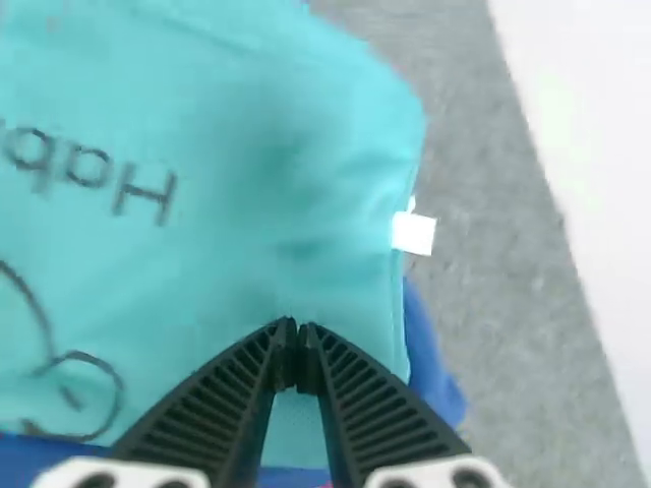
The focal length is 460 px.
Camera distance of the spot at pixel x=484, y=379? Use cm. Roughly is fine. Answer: 29 centimetres
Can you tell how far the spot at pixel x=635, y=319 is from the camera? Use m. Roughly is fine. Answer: 0.37 metres
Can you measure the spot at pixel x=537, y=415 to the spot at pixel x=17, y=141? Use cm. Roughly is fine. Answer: 31 centimetres
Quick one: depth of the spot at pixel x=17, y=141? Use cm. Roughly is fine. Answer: 14 centimetres
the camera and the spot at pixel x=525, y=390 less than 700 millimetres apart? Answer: Yes
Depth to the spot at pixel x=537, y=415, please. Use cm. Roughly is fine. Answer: 30 centimetres
